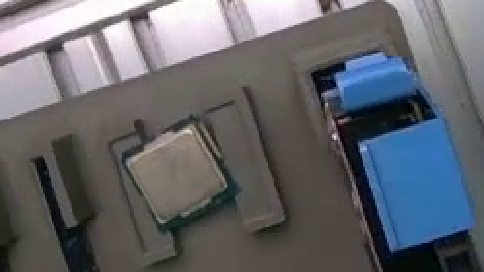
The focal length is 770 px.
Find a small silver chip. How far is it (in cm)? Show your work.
Position in the image: (175, 170)
Edges: (159, 135), (199, 213)
Apparent span = √((199 - 159)² + (213 - 135)²) = 88 px
True span ≈ 3.6 cm
Distance = focal length · true span / apparent span = 770 · 3.6 / 88 = 31.5 cm
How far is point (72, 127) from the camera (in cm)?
32.4
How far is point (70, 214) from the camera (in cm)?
30.3
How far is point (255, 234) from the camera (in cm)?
32.5
